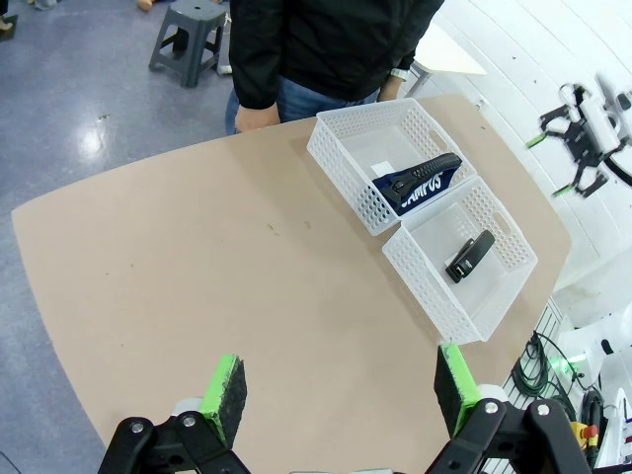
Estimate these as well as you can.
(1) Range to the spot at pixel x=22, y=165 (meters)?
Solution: 1.17 meters
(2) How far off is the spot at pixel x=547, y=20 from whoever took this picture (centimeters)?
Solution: 131 centimeters
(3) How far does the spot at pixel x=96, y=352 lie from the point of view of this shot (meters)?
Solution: 0.32 meters
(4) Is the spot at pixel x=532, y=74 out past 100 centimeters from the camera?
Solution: yes
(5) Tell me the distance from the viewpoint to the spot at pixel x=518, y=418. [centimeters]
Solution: 8 centimeters
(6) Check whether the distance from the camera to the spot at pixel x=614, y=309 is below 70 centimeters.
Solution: no
